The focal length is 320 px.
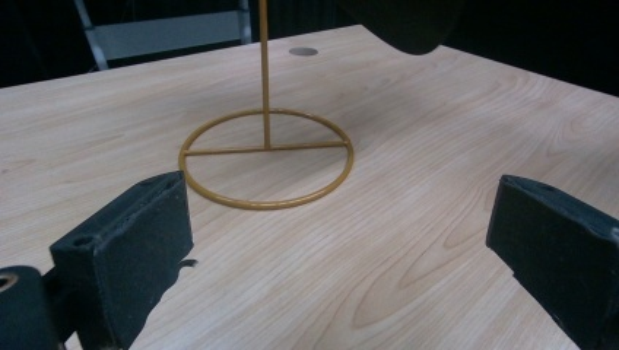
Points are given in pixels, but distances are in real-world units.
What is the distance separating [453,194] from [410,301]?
0.368ft

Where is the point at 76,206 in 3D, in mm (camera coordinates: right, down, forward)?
(-175, 23, 236)

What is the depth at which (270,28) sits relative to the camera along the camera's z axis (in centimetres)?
237.9

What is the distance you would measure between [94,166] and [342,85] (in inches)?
12.03

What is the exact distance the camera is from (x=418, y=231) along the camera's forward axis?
22.7cm

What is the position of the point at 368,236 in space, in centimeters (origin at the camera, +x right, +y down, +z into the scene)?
(4.1, 4.3, 22.2)

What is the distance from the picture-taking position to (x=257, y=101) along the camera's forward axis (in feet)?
1.264

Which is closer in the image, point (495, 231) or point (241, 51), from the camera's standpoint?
point (495, 231)

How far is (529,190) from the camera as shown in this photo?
7.8 cm

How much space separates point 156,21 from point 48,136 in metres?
1.487

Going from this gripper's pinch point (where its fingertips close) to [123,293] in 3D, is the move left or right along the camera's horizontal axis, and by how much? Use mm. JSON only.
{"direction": "left", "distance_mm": 46}

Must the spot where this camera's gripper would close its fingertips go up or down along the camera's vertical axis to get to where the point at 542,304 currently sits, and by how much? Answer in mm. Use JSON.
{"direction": "down", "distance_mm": 23}

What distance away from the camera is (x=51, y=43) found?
1.583 metres

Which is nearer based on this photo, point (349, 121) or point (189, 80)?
point (349, 121)

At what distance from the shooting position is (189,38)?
165.0 centimetres

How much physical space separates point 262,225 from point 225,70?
31.4 cm

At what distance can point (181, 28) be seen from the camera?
1.602m

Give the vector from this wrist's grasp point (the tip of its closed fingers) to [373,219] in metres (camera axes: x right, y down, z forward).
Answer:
(0.037, 0.025, 0.122)

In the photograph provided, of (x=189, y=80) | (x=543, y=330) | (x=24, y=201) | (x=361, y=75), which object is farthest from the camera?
(x=361, y=75)

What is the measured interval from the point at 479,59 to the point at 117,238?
0.631m

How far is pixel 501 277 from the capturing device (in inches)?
7.80

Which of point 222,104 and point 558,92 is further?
point 558,92

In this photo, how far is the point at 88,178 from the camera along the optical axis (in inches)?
10.31

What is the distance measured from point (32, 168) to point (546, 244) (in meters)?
0.353

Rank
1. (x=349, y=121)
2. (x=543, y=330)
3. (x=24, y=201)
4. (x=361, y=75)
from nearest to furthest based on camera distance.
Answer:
(x=543, y=330)
(x=24, y=201)
(x=349, y=121)
(x=361, y=75)

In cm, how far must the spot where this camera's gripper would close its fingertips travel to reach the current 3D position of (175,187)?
5.4

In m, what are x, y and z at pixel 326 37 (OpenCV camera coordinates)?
(0.032, -0.271, 0.618)
